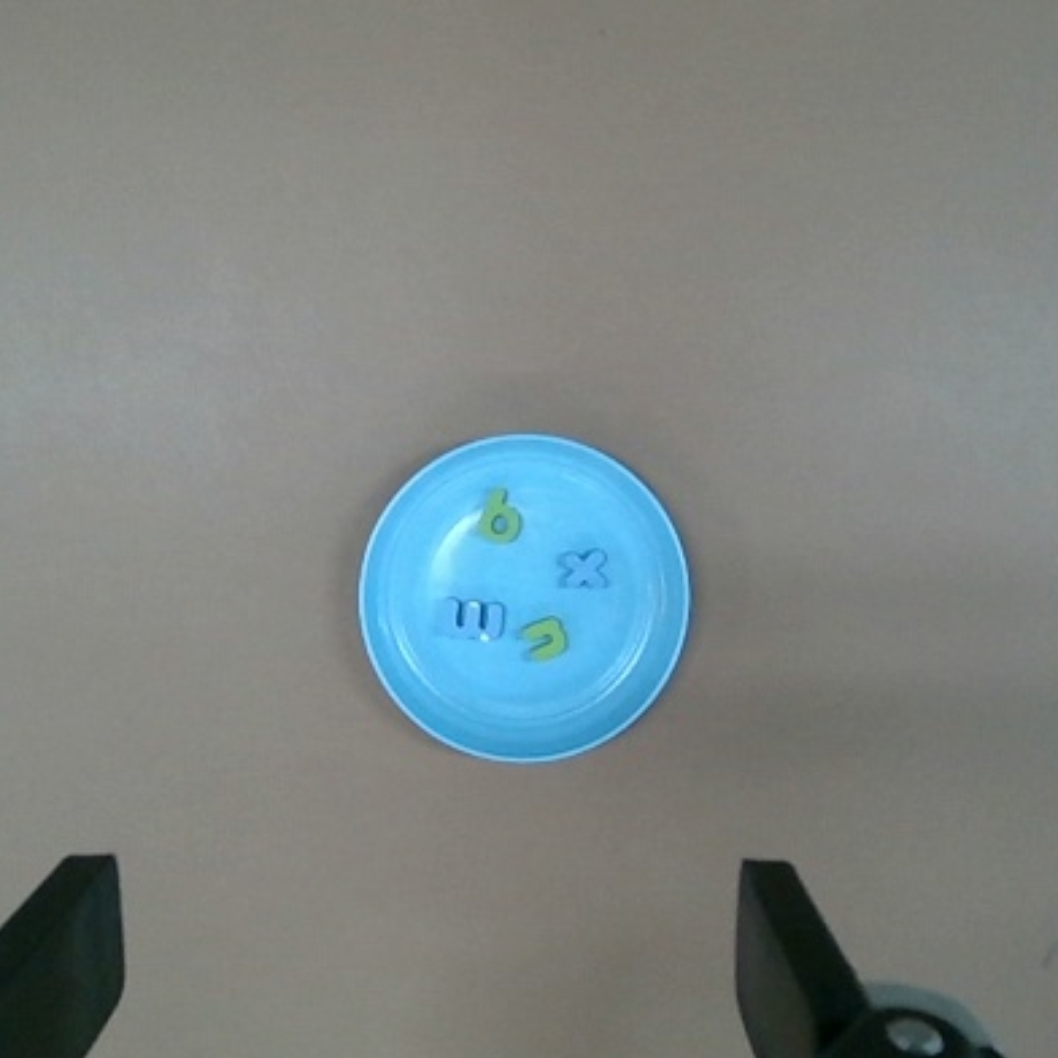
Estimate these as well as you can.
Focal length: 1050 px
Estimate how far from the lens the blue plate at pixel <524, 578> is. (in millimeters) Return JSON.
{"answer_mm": 651}
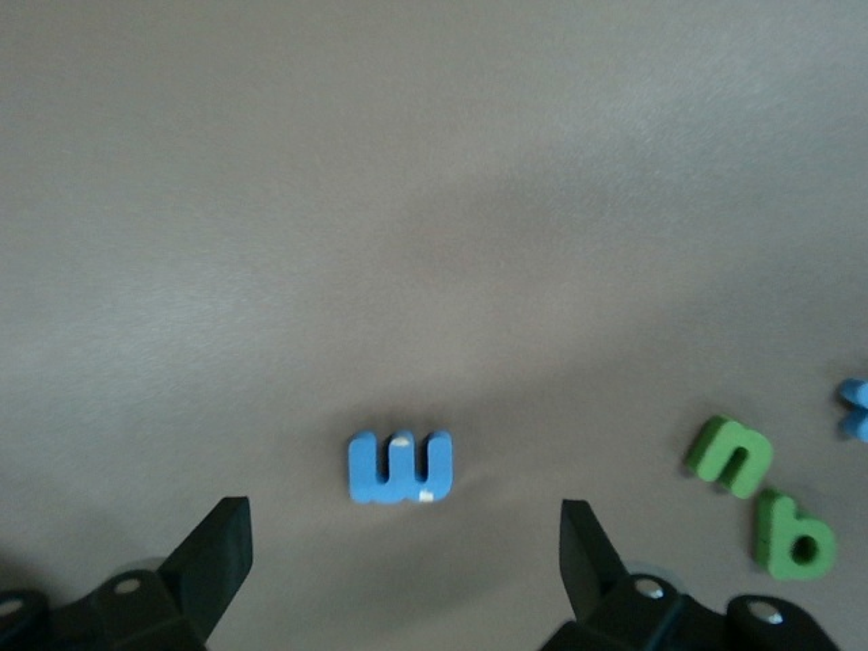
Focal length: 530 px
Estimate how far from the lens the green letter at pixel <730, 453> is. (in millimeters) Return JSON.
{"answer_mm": 185}
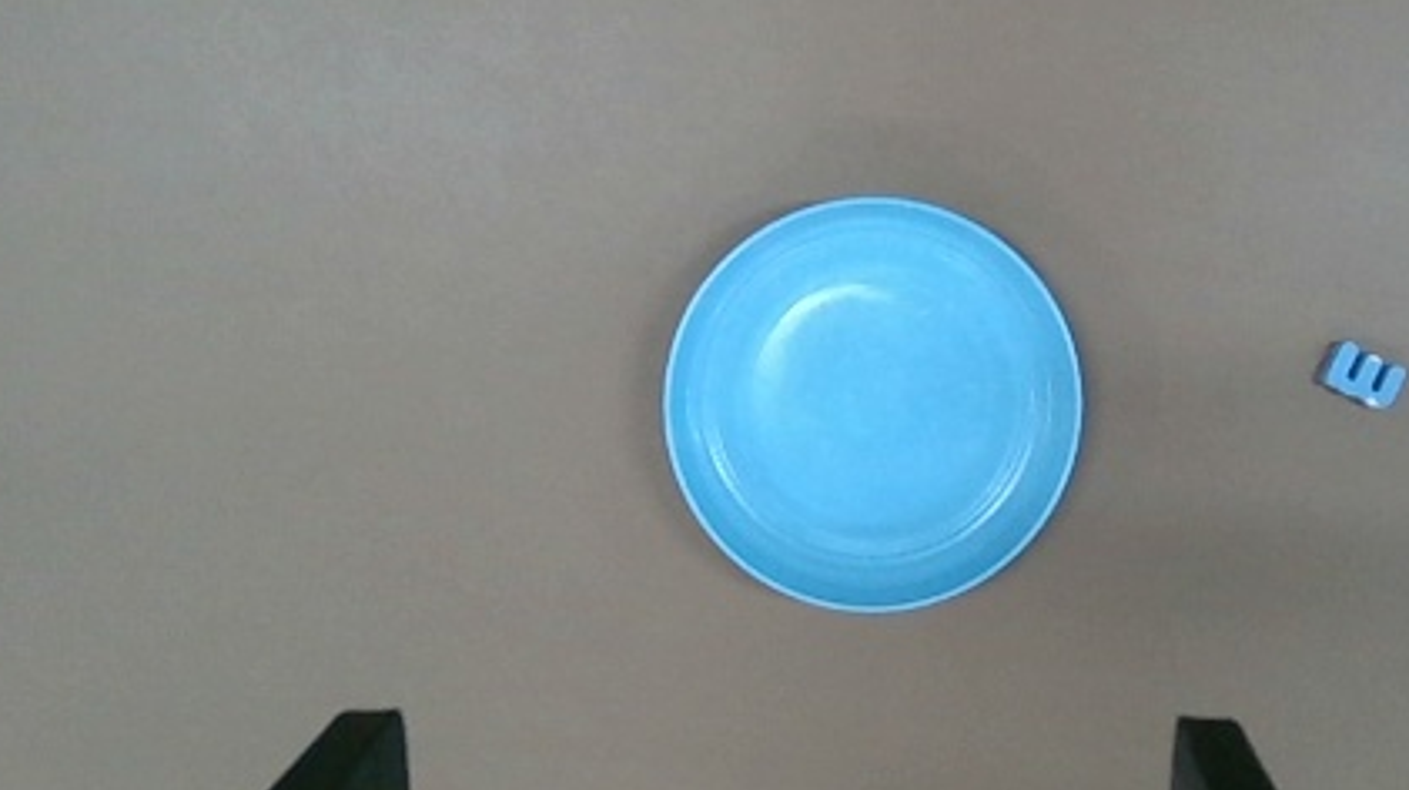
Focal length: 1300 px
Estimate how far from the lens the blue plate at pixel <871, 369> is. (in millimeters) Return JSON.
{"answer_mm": 638}
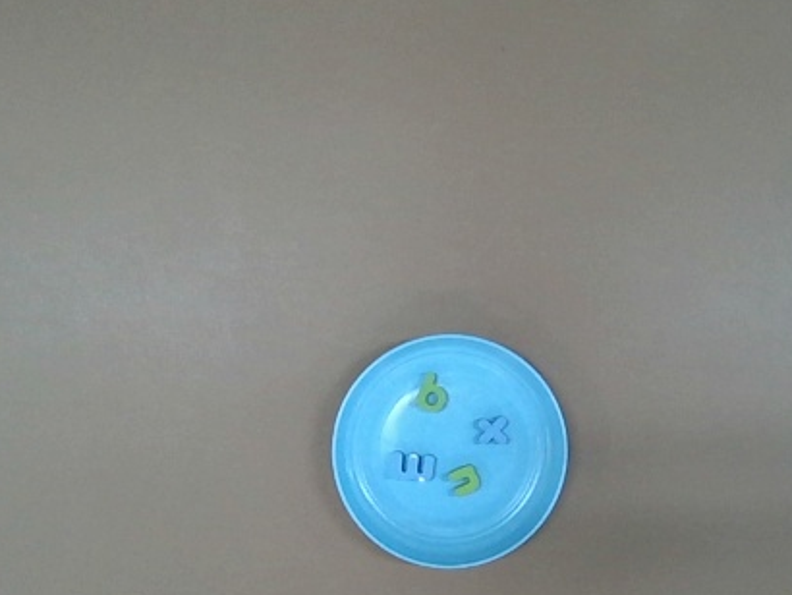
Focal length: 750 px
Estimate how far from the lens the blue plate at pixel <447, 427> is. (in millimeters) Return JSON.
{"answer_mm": 652}
